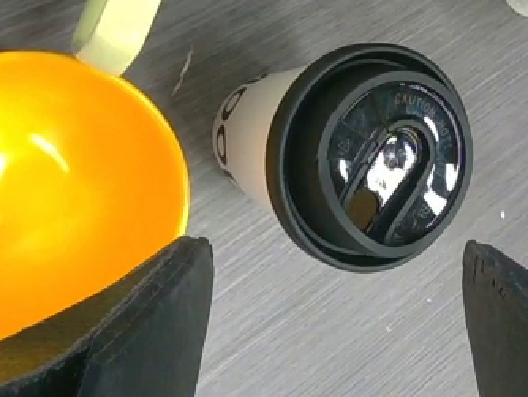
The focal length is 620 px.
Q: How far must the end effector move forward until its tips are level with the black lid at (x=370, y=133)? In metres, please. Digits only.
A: 0.072
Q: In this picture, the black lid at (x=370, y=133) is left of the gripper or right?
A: right
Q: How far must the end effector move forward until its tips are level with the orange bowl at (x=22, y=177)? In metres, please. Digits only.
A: 0.081
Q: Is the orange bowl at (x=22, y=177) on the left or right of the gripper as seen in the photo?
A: left
